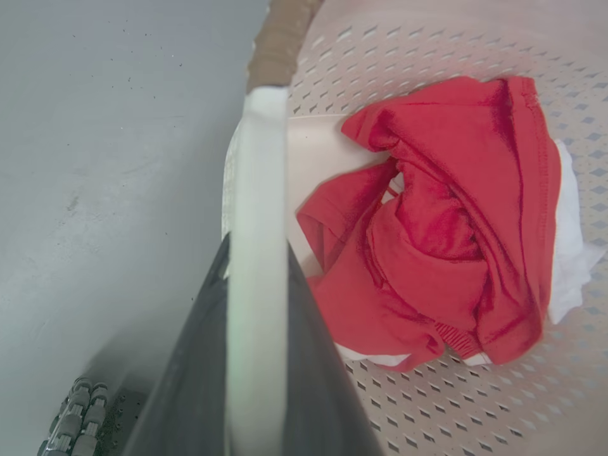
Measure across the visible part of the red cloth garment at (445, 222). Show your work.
Actual size: about 17.9 cm
Edge pixels: (304, 232), (554, 215)
Apparent size = sqrt((554 - 304)^2 + (232 - 215)^2) = 251 px
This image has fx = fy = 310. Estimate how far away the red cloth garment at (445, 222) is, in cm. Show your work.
Depth = focal length * actual size / apparent size = 310 * 17.9 / 251 = 22.1 cm
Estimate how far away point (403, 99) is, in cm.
22.5
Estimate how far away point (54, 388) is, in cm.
25.7
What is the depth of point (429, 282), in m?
0.214
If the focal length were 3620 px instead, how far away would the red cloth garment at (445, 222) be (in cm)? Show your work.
Depth = focal length * actual size / apparent size = 3620 * 17.9 / 251 = 258.2 cm
